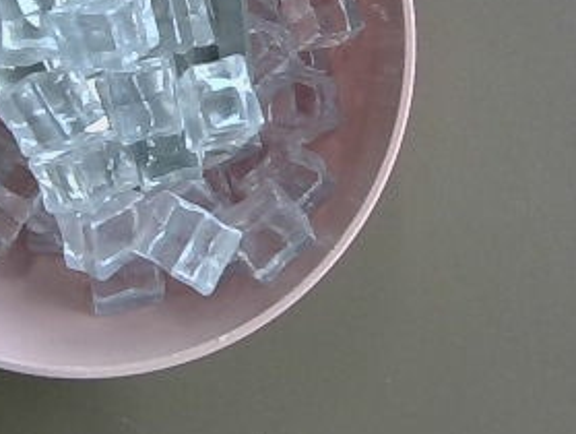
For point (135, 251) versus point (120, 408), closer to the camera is point (135, 251).
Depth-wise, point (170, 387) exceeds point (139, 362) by 99 millimetres.
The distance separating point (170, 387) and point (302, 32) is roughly 157 millimetres.
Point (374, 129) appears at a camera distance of 303 millimetres.
